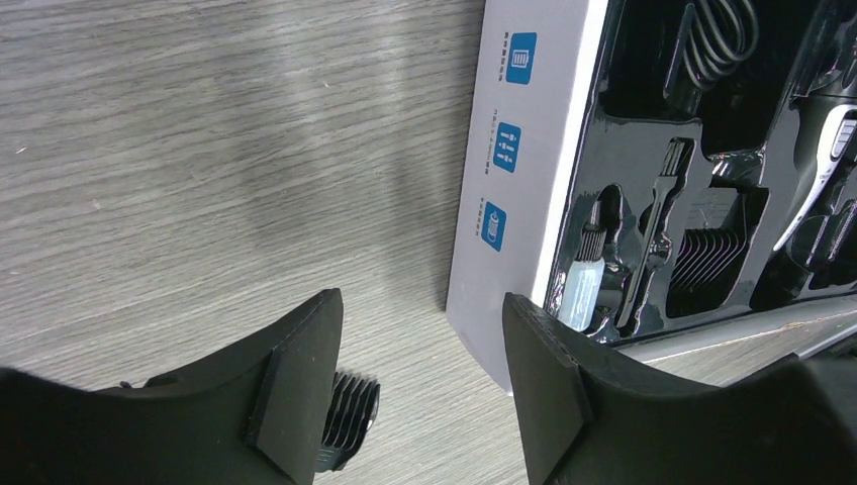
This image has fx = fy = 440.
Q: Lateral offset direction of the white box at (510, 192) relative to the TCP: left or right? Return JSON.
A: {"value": "right"}
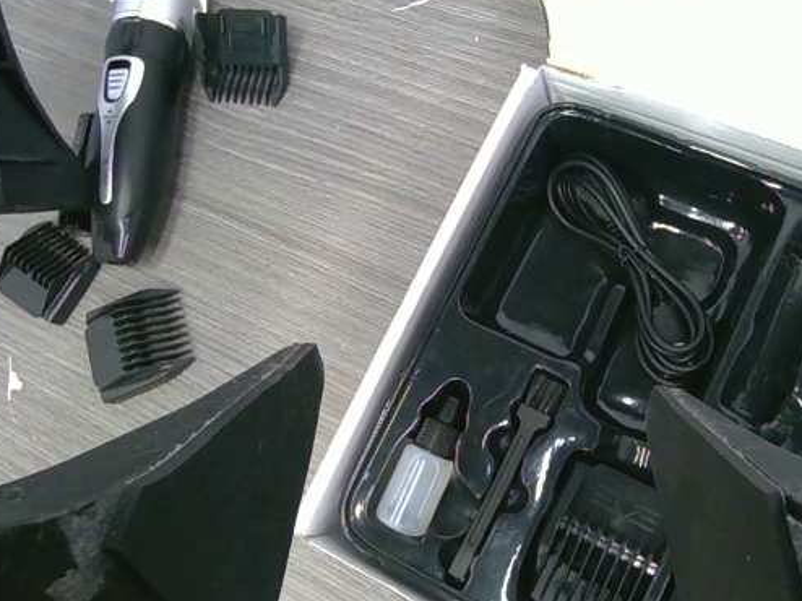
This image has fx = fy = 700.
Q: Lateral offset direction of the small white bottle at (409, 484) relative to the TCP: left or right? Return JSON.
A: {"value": "left"}
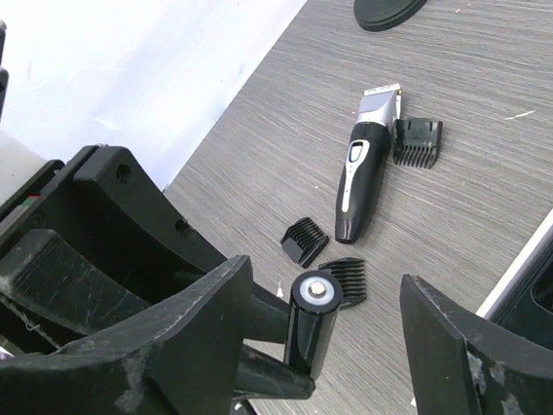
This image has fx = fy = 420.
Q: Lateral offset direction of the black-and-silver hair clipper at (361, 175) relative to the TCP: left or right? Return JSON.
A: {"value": "right"}
